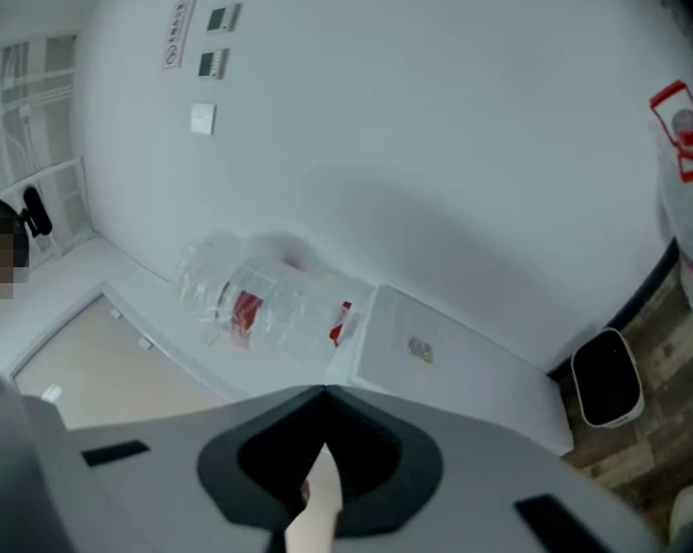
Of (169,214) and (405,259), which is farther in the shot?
(169,214)

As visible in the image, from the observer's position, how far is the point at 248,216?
1.705 feet

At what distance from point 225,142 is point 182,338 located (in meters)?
0.915

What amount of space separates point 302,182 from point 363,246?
0.210 metres

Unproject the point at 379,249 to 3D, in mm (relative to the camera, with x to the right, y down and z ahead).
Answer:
(80, -65, 480)

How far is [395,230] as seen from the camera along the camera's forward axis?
17.60 inches

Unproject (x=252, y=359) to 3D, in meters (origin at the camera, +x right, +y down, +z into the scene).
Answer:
(-0.455, 0.406, 0.860)

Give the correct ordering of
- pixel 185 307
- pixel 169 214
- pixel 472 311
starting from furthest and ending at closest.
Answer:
pixel 169 214 > pixel 472 311 > pixel 185 307

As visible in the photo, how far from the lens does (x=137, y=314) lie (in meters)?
0.747

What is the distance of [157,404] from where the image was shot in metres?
0.563

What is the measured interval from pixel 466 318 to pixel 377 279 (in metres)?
0.270

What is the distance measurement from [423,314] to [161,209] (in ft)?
3.283

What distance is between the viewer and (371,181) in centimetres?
40.4

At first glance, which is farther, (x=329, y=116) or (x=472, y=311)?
(x=472, y=311)

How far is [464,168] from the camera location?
0.341 m

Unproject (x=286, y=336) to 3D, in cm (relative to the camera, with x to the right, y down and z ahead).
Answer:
(-12.5, 12.8, 39.7)

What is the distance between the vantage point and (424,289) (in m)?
0.502

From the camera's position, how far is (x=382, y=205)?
42.6 cm

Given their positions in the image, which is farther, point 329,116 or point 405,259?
point 405,259

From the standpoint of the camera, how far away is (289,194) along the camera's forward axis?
1.516ft

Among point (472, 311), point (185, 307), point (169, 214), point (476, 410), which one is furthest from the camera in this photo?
point (169, 214)

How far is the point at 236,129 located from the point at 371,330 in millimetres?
574

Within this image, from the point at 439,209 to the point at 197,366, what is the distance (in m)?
1.119
